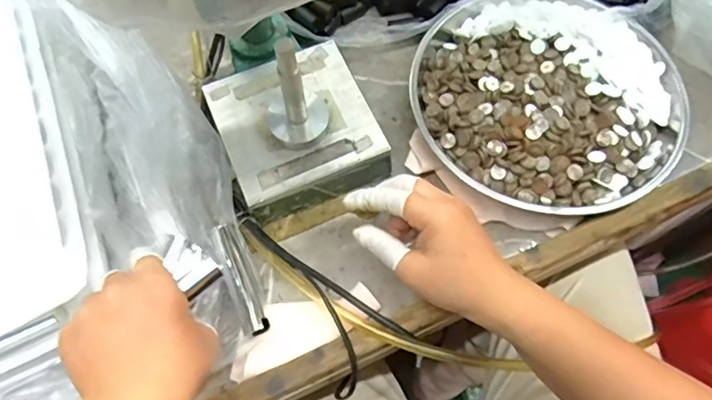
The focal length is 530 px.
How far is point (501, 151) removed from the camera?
0.432 metres

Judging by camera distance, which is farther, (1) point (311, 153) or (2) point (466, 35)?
(2) point (466, 35)

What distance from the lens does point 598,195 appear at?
434 millimetres

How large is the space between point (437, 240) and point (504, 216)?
0.112 meters

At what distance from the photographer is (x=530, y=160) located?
426 millimetres

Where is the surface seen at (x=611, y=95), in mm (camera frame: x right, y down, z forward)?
(217, -89, 453)

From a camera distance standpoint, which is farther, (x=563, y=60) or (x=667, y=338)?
(x=667, y=338)

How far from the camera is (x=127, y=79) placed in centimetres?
41.9

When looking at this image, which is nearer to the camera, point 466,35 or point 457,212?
point 457,212

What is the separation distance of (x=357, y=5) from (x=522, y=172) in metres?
0.240

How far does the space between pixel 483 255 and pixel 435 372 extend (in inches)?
18.78

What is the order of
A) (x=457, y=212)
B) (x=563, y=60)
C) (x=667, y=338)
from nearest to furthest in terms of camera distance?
(x=457, y=212)
(x=563, y=60)
(x=667, y=338)

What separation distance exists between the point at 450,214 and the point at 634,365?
0.151m

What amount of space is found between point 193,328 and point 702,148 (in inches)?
17.73

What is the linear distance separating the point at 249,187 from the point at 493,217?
0.202 meters

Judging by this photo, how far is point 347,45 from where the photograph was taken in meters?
0.509

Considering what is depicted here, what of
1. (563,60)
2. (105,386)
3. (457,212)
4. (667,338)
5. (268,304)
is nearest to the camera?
(105,386)

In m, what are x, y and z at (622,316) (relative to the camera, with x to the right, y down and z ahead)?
(0.266, 0.116, 0.531)

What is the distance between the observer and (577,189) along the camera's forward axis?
432mm

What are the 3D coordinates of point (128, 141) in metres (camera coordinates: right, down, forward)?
(-0.172, -0.044, 0.401)

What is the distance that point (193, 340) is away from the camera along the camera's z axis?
31.3cm

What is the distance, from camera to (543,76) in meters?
0.471

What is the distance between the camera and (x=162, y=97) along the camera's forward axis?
1.438 ft
